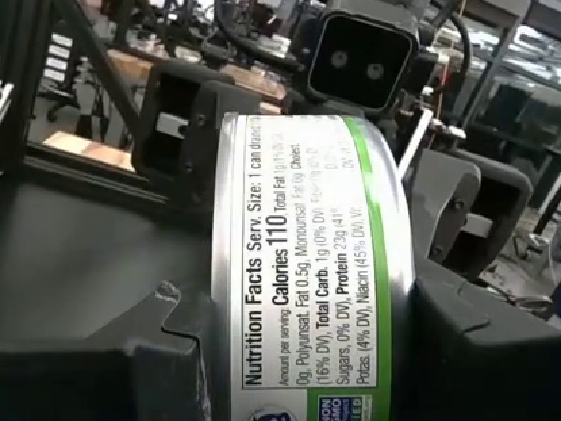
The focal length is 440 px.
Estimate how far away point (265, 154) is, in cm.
8.6
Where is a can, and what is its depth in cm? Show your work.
Location: (311, 260)
Edges: (212, 268), (412, 268)
Size in the image = 412 - 212 = 200 px
Actual size ~ 3.5 cm
Depth = focal length * actual size / size in the image = 440 * 3.5 / 200 = 7.7 cm
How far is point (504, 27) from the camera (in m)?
4.09
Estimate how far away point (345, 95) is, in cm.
21.3
